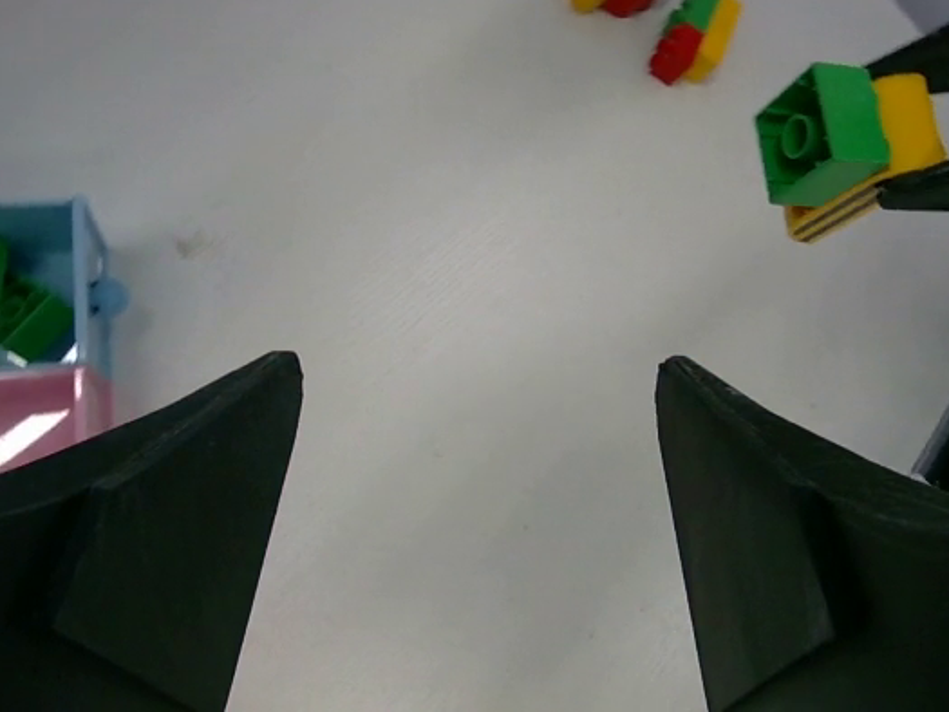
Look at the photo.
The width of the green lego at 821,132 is 0.03 meters.
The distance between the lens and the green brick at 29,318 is 0.32 meters.
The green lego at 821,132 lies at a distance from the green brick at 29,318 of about 0.33 meters.
